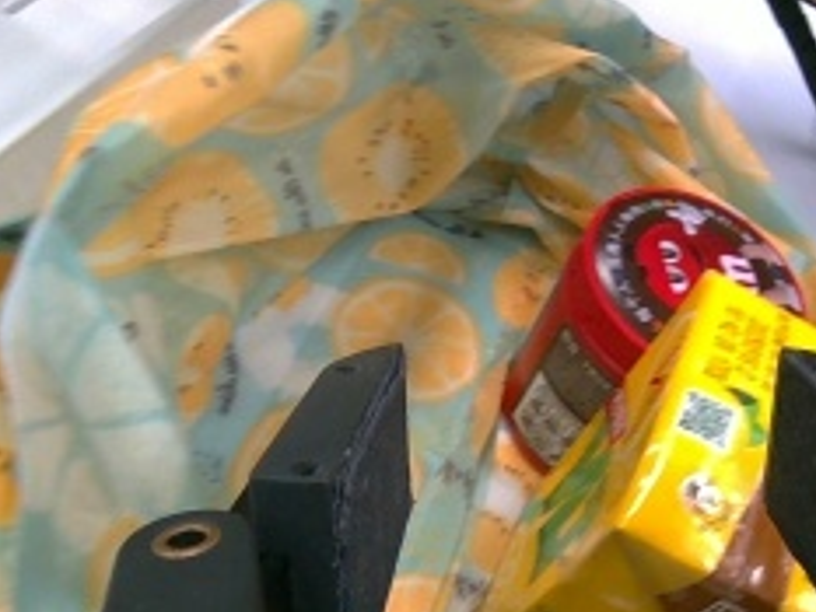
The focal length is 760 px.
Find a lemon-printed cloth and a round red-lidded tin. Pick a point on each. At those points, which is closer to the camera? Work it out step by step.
Lemon-printed cloth: at (337, 176), depth ≈ 22.5 cm
Round red-lidded tin: at (660, 236), depth ≈ 20.0 cm
Depths: 20.0 < 22.5
Closer: round red-lidded tin
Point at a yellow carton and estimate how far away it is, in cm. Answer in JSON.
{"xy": [653, 603], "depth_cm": 12.7}
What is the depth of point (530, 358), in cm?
22.2
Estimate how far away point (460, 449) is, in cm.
23.5
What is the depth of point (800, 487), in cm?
9.2
